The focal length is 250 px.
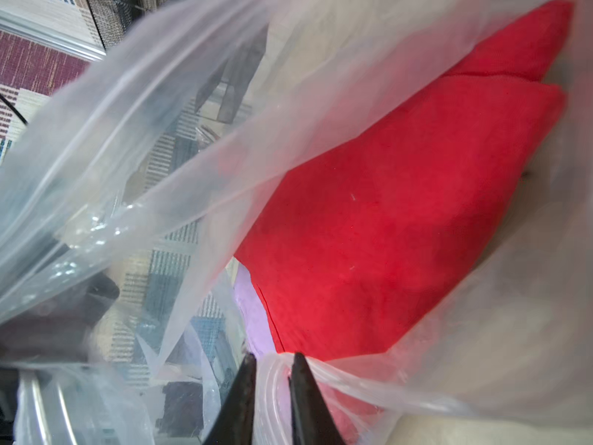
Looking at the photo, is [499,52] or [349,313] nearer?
[499,52]

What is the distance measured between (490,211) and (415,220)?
3.4 cm

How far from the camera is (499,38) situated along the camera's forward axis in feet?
0.458

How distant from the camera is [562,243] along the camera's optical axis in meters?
0.119

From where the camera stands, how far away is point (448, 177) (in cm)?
14.7

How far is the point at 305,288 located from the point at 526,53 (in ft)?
0.611

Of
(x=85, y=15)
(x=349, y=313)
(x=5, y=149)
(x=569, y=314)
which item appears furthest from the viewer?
(x=5, y=149)

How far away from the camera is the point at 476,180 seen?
0.137 m

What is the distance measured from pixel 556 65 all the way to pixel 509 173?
0.051m

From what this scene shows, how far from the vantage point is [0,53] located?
1.991 feet

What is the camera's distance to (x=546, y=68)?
130 millimetres

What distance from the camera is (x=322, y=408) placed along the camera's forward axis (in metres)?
0.068

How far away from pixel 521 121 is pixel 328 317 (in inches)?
6.13

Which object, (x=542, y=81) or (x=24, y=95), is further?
(x=24, y=95)

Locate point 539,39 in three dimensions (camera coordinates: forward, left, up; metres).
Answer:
(0.131, -0.116, 0.082)

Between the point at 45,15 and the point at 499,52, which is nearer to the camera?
the point at 499,52

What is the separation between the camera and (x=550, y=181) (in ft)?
0.405

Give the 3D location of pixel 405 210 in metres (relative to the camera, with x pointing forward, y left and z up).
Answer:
(0.162, -0.067, 0.007)

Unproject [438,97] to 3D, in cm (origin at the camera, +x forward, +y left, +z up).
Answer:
(15.6, -8.3, 6.9)

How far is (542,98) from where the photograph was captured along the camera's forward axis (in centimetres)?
12.6

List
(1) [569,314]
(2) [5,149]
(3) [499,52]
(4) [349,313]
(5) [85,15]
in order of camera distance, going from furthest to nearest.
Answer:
1. (2) [5,149]
2. (5) [85,15]
3. (4) [349,313]
4. (3) [499,52]
5. (1) [569,314]

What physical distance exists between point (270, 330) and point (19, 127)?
0.893 meters
